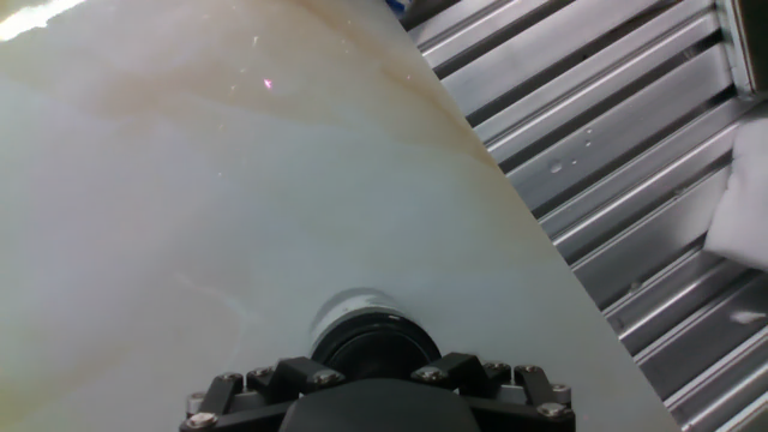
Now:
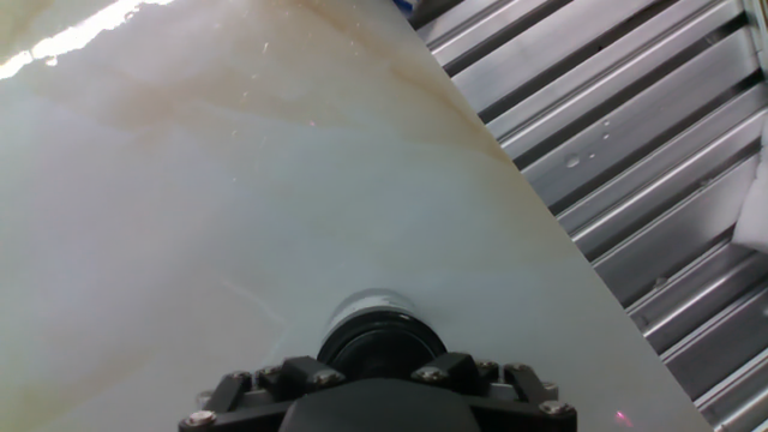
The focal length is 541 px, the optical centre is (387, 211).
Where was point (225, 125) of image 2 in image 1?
[211, 118]
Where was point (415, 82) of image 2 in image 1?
[406, 82]
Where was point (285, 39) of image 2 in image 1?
[275, 33]
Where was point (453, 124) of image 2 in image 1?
[441, 126]
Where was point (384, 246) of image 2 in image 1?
[371, 245]
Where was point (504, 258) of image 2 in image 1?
[488, 260]
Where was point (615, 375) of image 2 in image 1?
[590, 375]
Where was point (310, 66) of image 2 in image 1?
[300, 62]
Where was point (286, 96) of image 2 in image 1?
[275, 91]
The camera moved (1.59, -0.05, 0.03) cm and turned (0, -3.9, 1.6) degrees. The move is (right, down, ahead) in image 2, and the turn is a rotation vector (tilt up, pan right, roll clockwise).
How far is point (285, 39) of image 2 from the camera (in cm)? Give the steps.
Same point in image 1: (275, 33)
Lens distortion: small
Corrected for the turn = (275, 33) rotated by (0, 3.9, -1.6) degrees = (308, 38)
Shift in x = 308 - 285 = 23 px
Pixels from centre = 308 - 387 = -79 px
Depth = (focal length * move right - pixels from centre * move ahead) / shift = (541 * 1.59 - (-79) * 0.03) / 23 = (860.19 - (-2.37)) / 23 = 862.56 / 23 = 37.5 cm
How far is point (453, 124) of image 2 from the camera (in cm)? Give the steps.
Same point in image 1: (441, 126)
Lens distortion: small
Corrected for the turn = (441, 126) rotated by (0, 3.9, -1.6) degrees = (476, 123)
Shift in x = 476 - 453 = 23 px
Pixels from centre = 476 - 387 = 89 px
Depth = (focal length * move right - pixels from centre * move ahead) / shift = (541 * 1.59 - 89 * 0.03) / 23 = (860.19 - 2.67) / 23 = 857.52 / 23 = 37.3 cm
